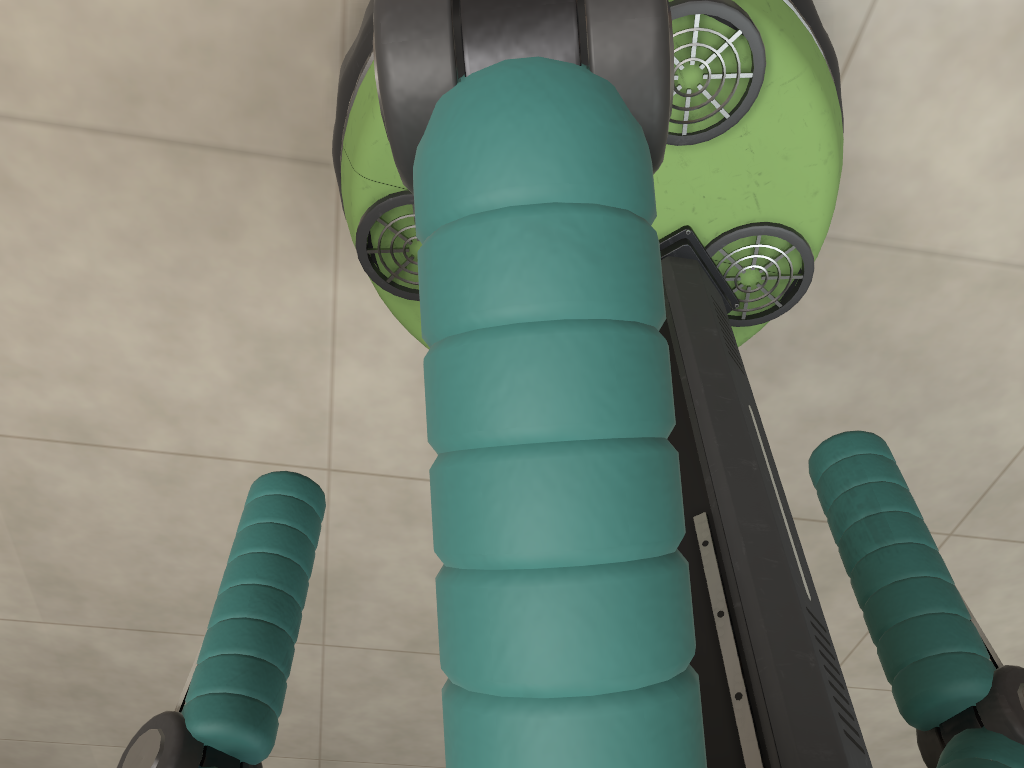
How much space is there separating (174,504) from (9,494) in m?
0.294

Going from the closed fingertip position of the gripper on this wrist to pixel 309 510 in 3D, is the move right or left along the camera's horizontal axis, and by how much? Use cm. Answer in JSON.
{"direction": "left", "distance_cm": 4.2}

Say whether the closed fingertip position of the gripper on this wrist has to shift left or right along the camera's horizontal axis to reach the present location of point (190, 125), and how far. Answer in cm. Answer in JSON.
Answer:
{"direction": "left", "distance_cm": 41.2}

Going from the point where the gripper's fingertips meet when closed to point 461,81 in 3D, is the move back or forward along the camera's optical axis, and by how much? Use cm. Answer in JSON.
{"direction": "back", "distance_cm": 8.7}

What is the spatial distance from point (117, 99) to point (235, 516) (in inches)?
32.07

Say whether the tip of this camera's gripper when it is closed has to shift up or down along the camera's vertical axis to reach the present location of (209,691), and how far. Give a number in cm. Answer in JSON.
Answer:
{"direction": "down", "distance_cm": 5.0}

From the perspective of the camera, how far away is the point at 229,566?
0.137 metres

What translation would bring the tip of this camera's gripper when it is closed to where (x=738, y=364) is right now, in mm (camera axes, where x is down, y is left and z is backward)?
(-13, -213, -682)

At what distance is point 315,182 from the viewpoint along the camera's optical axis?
3.656ft

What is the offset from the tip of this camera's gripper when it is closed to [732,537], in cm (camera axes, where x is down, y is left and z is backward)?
(11.9, -15.7, -48.8)

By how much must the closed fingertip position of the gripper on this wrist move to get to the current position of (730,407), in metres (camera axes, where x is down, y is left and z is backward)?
(0.026, -0.182, -0.590)

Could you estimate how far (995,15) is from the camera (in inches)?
38.41

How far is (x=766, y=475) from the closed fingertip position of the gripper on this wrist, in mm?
592

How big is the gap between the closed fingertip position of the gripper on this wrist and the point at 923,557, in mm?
64

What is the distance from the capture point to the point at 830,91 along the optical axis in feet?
2.718

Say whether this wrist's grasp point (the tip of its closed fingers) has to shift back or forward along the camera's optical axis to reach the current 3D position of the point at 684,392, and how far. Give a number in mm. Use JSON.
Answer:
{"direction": "forward", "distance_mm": 611}

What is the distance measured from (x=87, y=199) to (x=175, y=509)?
656 mm

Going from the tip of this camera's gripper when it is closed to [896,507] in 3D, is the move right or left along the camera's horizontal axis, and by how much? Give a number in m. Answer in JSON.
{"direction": "right", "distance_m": 0.054}

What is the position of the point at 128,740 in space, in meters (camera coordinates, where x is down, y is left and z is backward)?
(0.937, 1.008, -2.208)

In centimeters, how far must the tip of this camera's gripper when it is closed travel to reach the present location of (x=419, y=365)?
121.0
